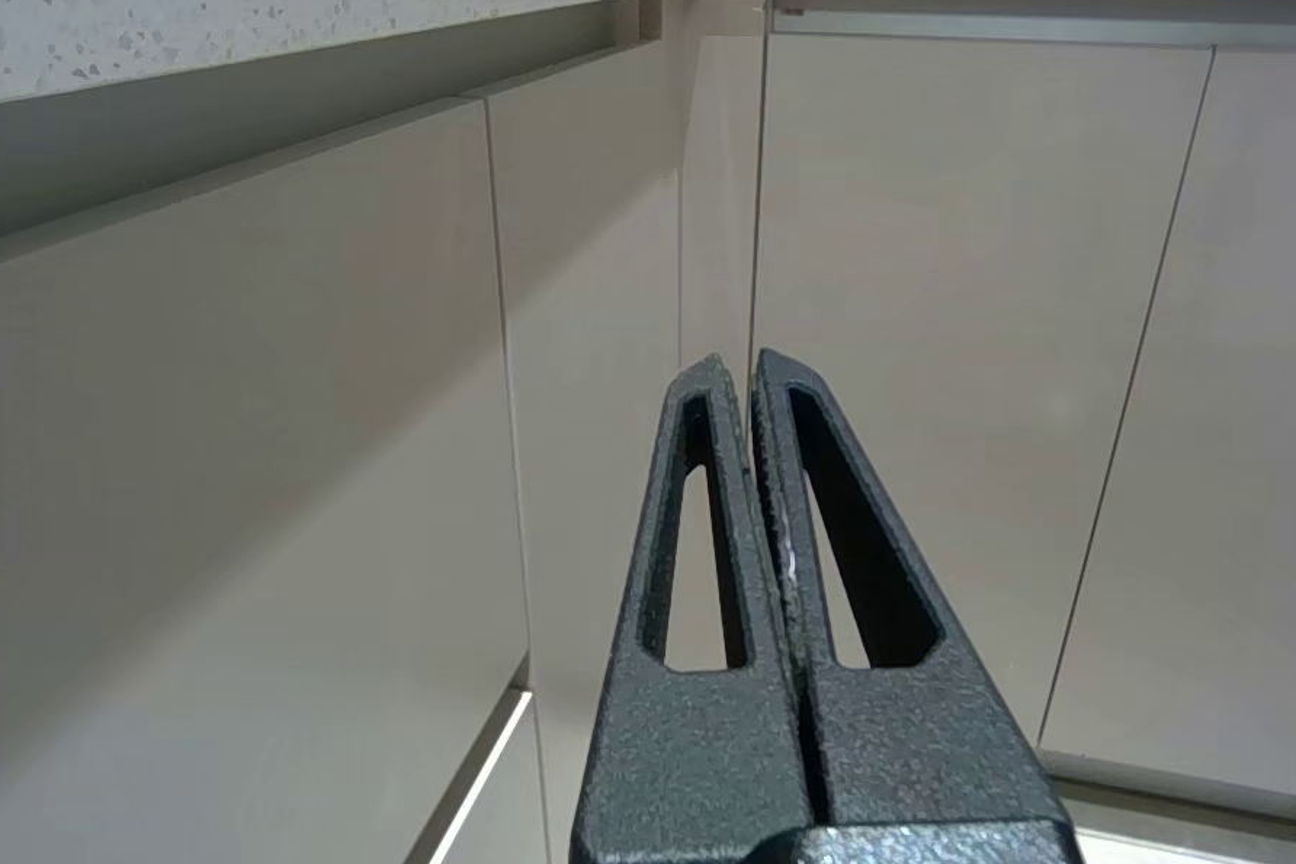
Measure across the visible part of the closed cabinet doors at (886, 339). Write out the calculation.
Actual size: about 31.7 cm
Edge pixels: (754, 308), (1127, 397)
Size in pixels = sqrt((1127 - 754)^2 + (397 - 308)^2) = 383 px
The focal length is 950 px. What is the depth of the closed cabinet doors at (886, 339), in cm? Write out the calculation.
Depth = focal length * actual size / size in pixels = 950 * 31.7 / 383 = 78.6 cm
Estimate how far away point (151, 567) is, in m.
0.264
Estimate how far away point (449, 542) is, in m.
0.441
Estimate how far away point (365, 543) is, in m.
0.370
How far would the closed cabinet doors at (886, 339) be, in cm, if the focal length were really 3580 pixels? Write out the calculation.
Depth = focal length * actual size / size in pixels = 3580 * 31.7 / 383 = 296.3 cm
